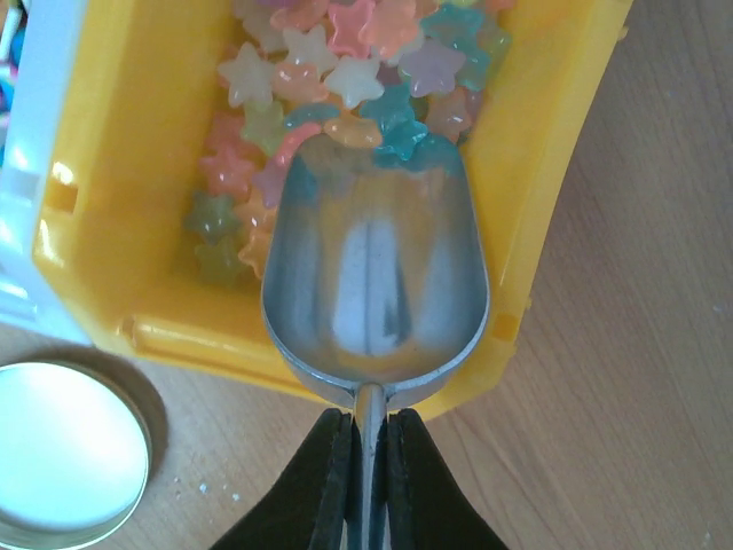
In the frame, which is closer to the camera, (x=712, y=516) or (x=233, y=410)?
(x=233, y=410)

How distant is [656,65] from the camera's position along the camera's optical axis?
18.8cm

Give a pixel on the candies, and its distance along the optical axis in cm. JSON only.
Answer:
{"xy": [344, 69], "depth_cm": 16.2}

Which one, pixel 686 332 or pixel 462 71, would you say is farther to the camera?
pixel 686 332

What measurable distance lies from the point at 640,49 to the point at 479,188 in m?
0.109

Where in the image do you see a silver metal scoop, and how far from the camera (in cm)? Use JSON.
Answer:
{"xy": [376, 275], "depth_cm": 12.0}

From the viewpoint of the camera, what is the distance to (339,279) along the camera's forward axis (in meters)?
0.120

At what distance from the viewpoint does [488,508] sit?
21.7 centimetres

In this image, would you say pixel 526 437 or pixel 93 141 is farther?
pixel 526 437

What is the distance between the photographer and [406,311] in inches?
4.51

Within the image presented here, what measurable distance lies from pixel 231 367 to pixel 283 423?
64 mm

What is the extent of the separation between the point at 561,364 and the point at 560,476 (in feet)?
0.188

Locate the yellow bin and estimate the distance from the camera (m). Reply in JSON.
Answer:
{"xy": [92, 172], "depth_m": 0.103}

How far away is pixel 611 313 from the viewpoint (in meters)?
0.205

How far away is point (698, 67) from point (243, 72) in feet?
0.618

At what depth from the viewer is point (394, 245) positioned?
0.126 meters

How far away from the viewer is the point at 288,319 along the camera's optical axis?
11.1cm

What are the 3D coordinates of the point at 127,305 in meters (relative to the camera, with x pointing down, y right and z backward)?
(0.009, -0.073, -0.135)

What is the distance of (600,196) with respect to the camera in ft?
0.641

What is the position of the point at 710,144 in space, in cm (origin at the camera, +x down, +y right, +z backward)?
(-5.7, 15.1, -19.5)
